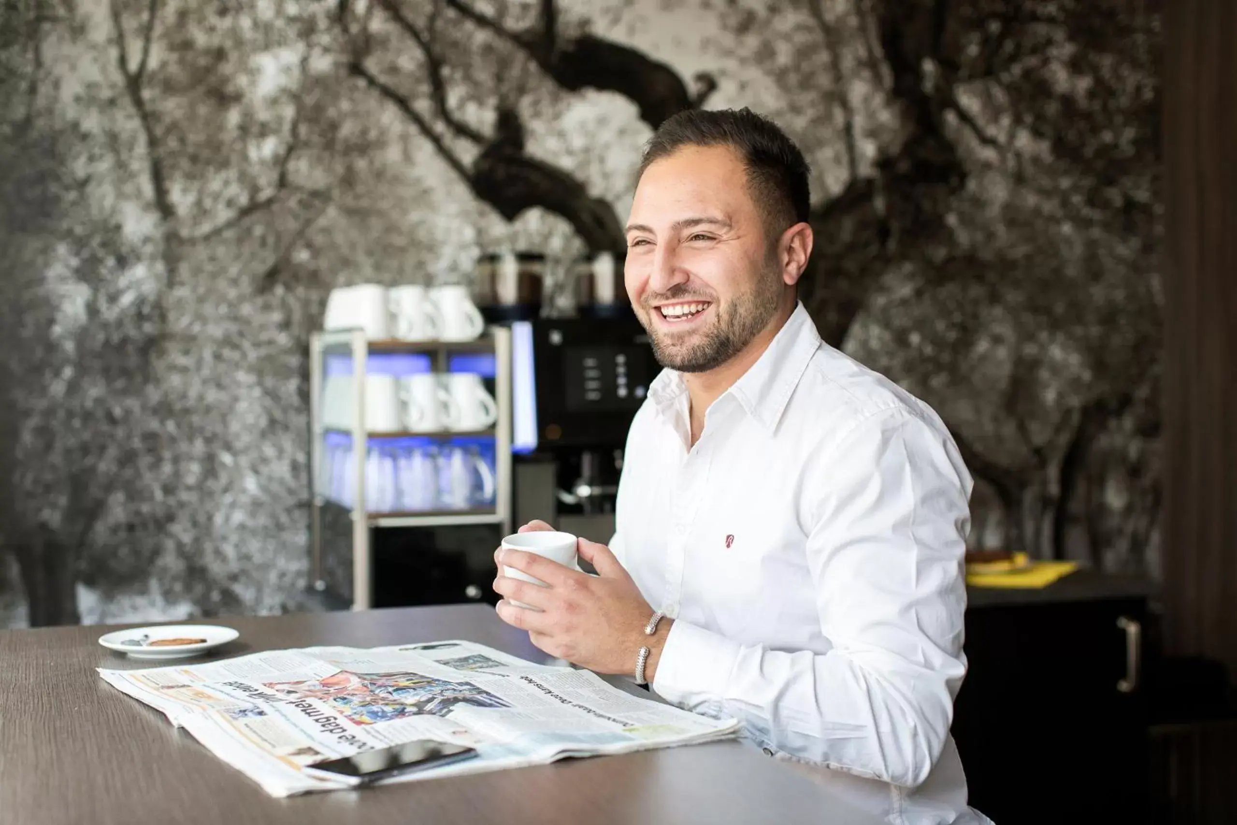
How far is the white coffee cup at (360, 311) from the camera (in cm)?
374.0
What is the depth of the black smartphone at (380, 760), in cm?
110.8
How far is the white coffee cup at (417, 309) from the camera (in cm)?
376.4
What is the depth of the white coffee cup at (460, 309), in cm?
378.9
